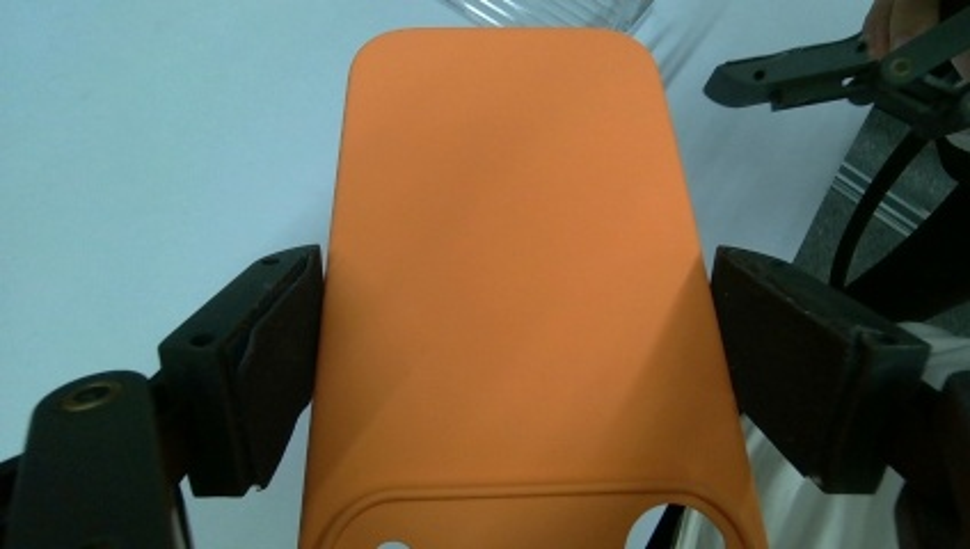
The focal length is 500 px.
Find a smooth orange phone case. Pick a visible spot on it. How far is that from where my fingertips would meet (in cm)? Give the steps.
Where the fingertips would meet: at (529, 283), depth ≈ 11.2 cm
Smooth orange phone case: at (527, 412), depth ≈ 8.1 cm
Ahead = object depth - fingertip depth = 8.1 - 11.2 = -3.1 cm
Right of the fingertips ≈ -0.3 cm
Down from the fingertips ≈ 2.1 cm
Straight-line distance = √(ahead² + right² + down²) = √((-3.1)² + (-0.3)² + 2.1²) = 3.8 cm
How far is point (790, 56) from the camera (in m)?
0.15
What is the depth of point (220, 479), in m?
0.07
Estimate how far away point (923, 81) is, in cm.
14.3
